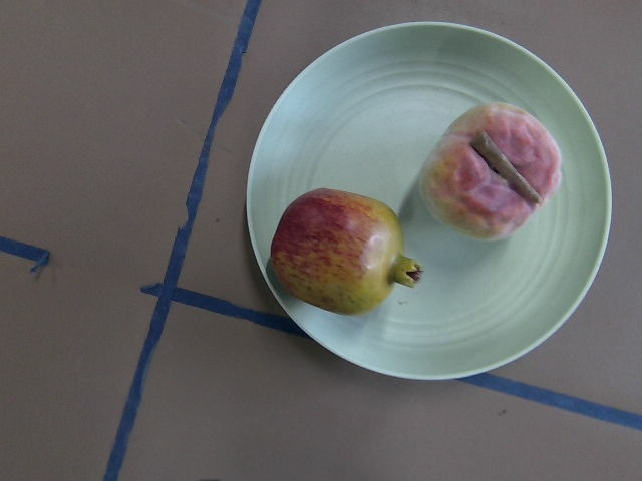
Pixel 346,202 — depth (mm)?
I'd estimate 254 mm.
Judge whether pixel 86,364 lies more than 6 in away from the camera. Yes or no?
Yes
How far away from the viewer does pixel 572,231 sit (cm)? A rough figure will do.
Estimated at 30 cm.
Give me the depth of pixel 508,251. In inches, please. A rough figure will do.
It's about 12 in away.
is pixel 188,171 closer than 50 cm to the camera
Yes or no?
Yes
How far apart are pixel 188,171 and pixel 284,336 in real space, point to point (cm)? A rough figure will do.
13 cm
